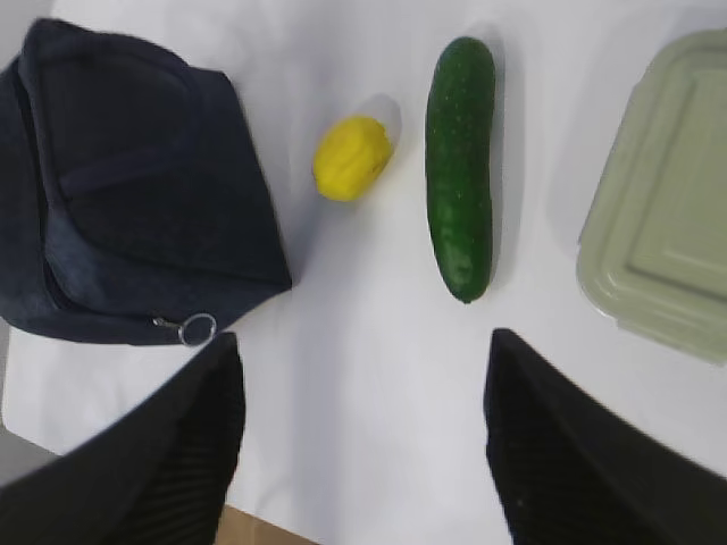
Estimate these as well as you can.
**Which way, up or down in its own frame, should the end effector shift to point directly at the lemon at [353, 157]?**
down

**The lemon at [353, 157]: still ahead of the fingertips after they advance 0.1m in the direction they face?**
yes

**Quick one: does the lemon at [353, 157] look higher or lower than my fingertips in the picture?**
higher

